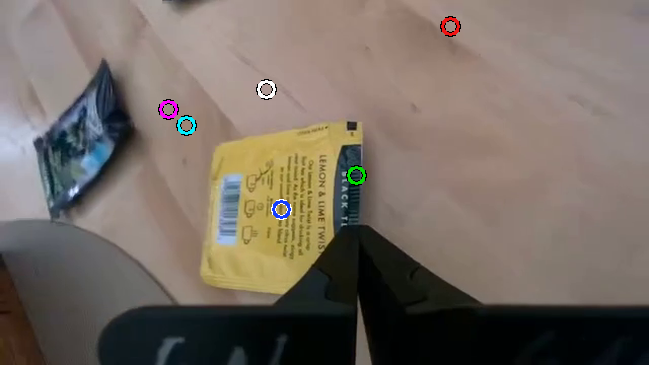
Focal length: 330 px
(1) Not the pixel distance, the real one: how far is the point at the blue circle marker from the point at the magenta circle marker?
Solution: 95 millimeters or so.
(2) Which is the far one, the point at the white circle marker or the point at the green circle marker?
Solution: The point at the white circle marker is deeper.
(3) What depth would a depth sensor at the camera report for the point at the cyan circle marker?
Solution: Roughly 168 millimeters.
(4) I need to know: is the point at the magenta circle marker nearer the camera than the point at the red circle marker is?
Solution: No
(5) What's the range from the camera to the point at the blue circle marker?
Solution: Somewhere near 129 millimeters.
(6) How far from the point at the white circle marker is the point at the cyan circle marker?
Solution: Just about 47 millimeters.
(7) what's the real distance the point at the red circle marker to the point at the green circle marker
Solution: Looks like 73 millimeters.
